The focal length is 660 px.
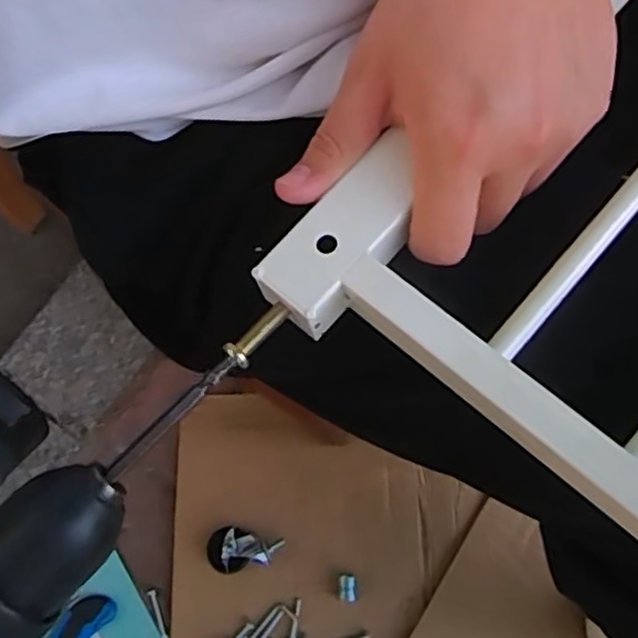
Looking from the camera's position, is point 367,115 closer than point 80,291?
Yes

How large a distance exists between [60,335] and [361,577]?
45.0 cm

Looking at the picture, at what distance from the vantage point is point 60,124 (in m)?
0.285

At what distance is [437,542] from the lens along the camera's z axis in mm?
716

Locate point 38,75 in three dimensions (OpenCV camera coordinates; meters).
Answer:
(-0.111, -0.096, 0.260)

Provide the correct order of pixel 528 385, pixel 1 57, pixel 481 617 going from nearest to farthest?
1. pixel 528 385
2. pixel 1 57
3. pixel 481 617

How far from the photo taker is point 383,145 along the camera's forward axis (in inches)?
10.05

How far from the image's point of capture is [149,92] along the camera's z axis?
0.936 ft

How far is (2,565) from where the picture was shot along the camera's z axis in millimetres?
220

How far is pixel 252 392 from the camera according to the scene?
2.540 ft

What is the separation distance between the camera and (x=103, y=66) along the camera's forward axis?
0.888 feet

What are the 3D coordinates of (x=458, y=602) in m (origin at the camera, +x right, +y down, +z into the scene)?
(0.147, 0.297, 0.691)

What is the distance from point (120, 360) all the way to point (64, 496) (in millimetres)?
566

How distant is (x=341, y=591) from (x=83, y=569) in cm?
50.8

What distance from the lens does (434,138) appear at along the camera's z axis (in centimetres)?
22.7

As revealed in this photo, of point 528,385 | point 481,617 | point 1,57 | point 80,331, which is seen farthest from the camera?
point 80,331

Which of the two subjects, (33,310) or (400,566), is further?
(33,310)

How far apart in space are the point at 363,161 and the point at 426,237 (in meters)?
0.039

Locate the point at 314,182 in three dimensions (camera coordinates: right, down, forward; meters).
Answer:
(-0.002, -0.053, 0.254)

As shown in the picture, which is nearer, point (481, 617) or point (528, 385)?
point (528, 385)

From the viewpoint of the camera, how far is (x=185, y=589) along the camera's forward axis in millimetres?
690

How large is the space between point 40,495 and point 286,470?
515 mm

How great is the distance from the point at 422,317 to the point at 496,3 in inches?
4.25
